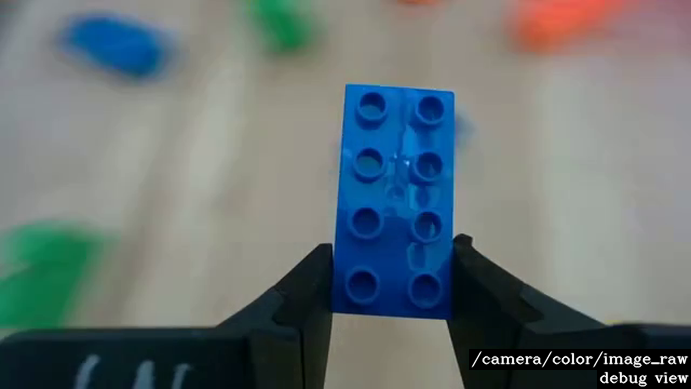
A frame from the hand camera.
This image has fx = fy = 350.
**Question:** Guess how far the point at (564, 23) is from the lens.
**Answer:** Maybe 9.7 in.

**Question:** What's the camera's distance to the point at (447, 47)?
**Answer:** I'd estimate 9.7 in.

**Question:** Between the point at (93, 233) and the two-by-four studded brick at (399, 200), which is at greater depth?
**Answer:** The point at (93, 233) is further.

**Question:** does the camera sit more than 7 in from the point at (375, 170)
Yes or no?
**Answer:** no

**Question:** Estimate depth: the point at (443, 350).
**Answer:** It's 7.1 in away.

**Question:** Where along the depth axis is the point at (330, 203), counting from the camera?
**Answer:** Looks like 8.3 in.

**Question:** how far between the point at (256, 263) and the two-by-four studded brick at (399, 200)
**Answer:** It comes to 5.1 in.

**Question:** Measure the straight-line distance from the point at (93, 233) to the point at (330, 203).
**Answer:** Looks like 5.7 in.

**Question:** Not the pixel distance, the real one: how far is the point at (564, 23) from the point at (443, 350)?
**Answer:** Around 9.4 in.

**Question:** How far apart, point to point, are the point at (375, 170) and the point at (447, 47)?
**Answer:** Just about 7.4 in.

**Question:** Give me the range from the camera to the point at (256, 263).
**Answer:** The point at (256, 263) sits about 7.9 in away.

